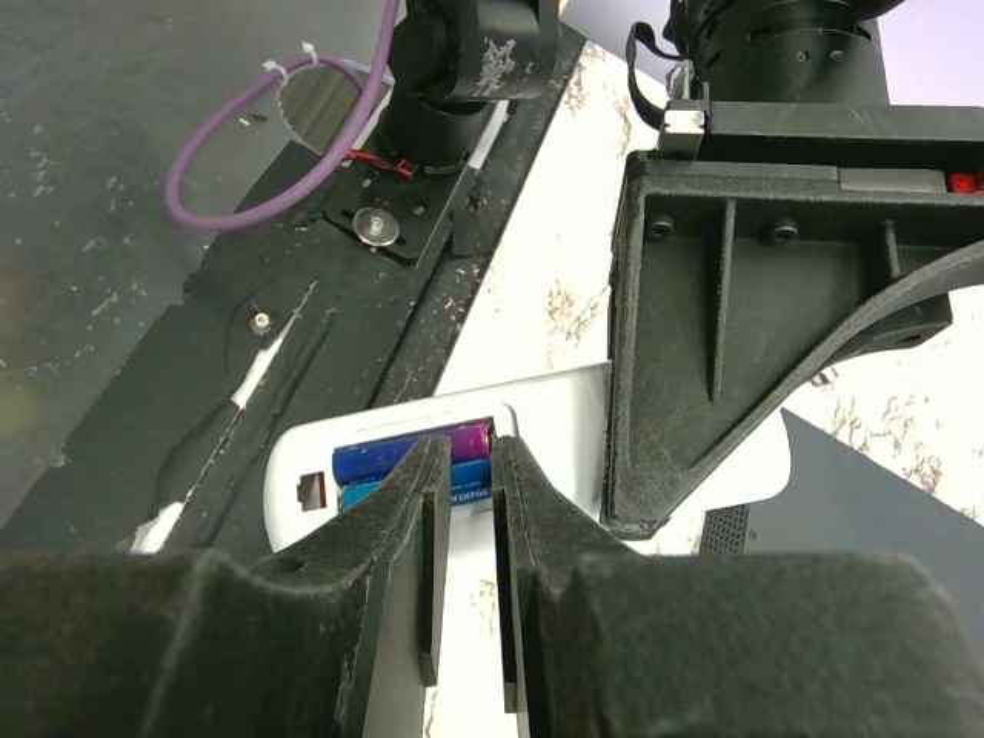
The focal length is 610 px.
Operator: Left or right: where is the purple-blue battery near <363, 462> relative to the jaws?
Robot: left
